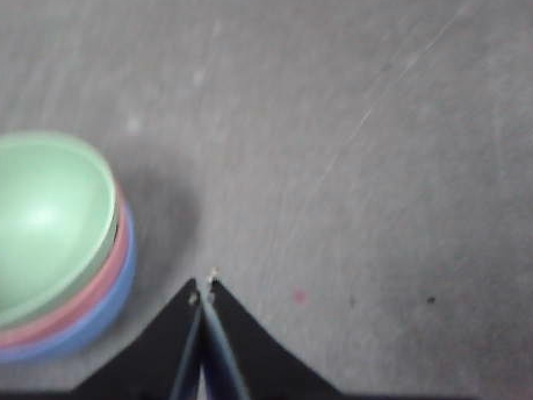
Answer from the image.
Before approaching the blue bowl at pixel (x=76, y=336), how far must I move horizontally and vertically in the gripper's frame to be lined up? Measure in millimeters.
Go 78 mm left and 128 mm down.

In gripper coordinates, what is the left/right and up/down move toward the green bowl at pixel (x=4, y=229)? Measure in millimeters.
Go 155 mm left and 105 mm down.

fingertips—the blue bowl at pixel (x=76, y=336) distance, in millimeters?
About 214 mm.

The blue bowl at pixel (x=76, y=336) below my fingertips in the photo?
Yes.

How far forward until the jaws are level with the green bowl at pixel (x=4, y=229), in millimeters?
Roughly 257 mm.

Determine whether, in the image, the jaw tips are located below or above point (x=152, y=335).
The jaw tips appear above point (x=152, y=335) in the image.

